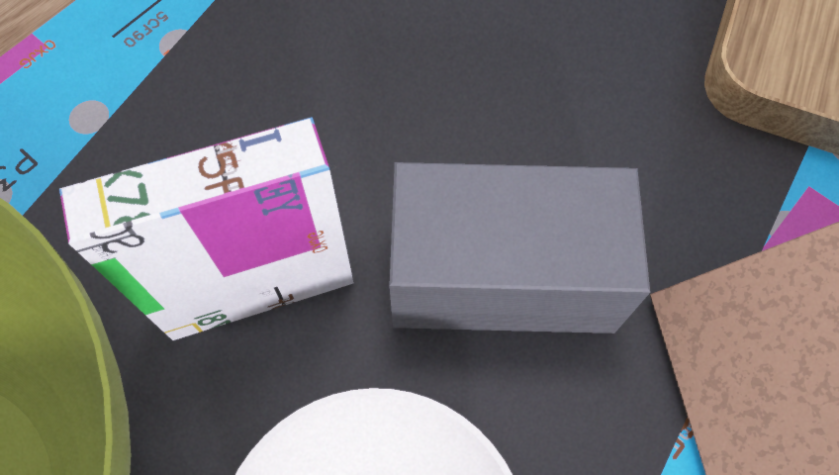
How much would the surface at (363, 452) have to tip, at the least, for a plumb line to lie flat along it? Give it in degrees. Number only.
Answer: 43
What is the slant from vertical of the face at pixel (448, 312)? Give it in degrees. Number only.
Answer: 0
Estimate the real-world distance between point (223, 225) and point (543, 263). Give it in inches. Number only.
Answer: 3.7
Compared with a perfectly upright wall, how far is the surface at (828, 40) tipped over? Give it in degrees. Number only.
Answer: 90
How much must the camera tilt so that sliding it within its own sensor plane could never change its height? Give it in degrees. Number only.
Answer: 23
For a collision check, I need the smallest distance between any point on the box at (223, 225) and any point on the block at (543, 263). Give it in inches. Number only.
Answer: 0.6
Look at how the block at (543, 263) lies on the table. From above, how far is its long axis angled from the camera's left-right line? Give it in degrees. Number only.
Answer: 1
